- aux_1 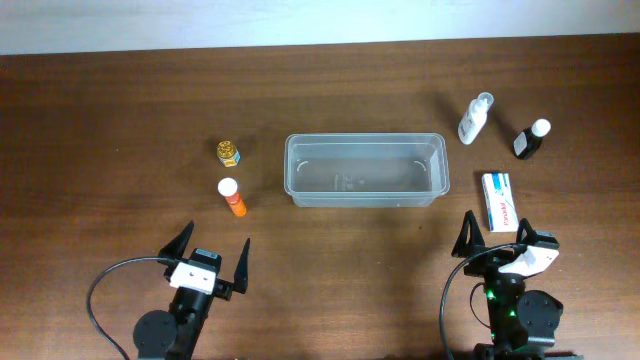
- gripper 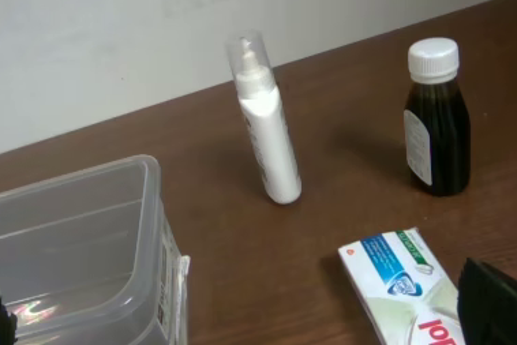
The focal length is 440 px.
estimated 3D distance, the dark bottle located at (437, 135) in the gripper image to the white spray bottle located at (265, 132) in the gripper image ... 11.9 cm
